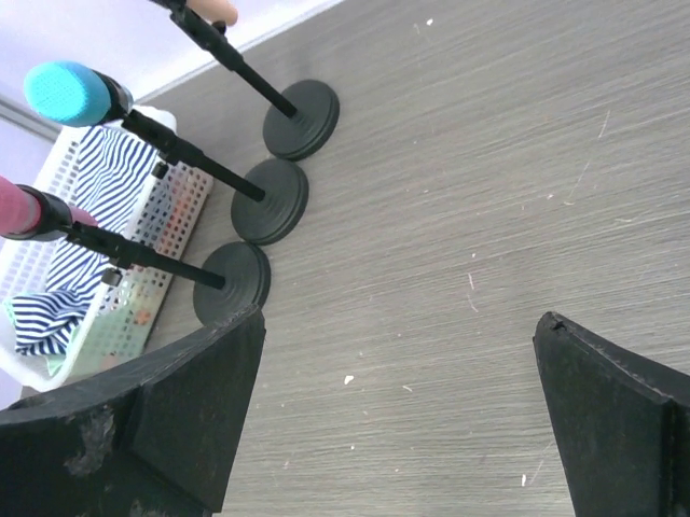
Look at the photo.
Query: Say whether the blue microphone at (x=77, y=97) is less than 70 cm from the pincer tips. Write 1 for yes and 0 for no.
Result: 1
Query: Could you work out how far sideways the hand has to go to line up with the pink mic at (x=3, y=209)? Reply in plain English.
Result: Close to 27 cm left.
Query: How far does the hand have to reach forward to get level with the pink mic at (x=3, y=209)? Reply in plain English.
Result: 14 cm along the approach axis.
